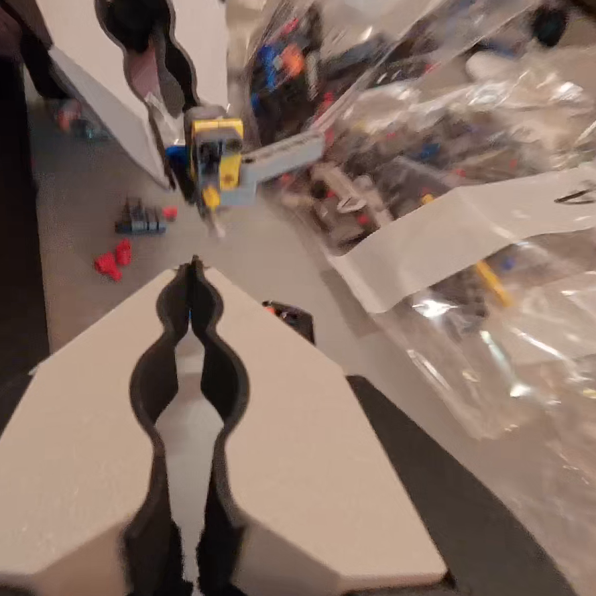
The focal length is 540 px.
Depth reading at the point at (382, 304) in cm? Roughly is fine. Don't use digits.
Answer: Twenty-six centimetres.
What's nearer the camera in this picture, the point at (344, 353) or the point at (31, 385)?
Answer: The point at (31, 385).
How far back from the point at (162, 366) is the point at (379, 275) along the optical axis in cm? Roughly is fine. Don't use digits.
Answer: Seventeen centimetres.
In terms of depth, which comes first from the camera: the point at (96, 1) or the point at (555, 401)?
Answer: The point at (96, 1).
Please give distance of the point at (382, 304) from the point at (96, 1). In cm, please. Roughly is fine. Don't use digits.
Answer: Seventeen centimetres.
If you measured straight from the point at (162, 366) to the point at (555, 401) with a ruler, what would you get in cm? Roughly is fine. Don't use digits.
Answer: Nineteen centimetres.
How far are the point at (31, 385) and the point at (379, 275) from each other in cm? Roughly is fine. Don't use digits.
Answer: Twenty centimetres.
